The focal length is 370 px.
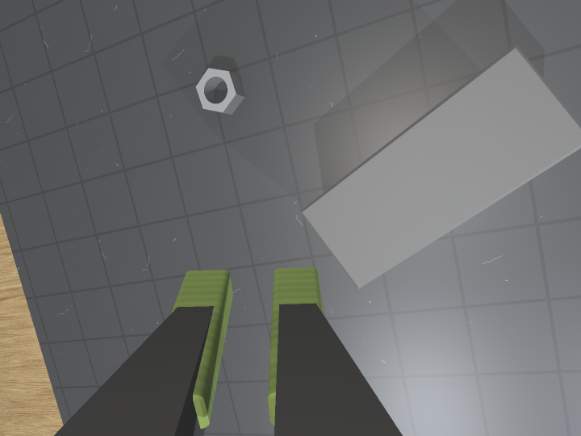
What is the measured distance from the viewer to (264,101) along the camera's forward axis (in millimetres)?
244

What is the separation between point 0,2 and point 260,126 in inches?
9.65

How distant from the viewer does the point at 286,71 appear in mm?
236

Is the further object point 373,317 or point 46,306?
point 46,306

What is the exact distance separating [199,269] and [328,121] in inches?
5.68

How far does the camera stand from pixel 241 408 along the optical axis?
289mm

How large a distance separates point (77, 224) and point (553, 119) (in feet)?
1.082

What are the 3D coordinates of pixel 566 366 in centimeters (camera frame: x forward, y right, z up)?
(21.5, 16.1, -8.7)

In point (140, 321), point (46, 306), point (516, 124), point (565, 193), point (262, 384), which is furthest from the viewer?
point (46, 306)

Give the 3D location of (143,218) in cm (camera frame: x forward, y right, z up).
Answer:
(28.8, -11.5, 0.0)

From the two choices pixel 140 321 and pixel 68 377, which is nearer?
pixel 140 321

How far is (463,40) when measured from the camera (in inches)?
8.04

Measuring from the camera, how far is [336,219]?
180 mm

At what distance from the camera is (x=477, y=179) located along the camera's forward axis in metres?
0.159

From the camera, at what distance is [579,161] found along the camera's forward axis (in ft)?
0.647

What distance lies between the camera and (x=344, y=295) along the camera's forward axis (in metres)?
0.249

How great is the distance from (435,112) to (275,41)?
12.5 centimetres
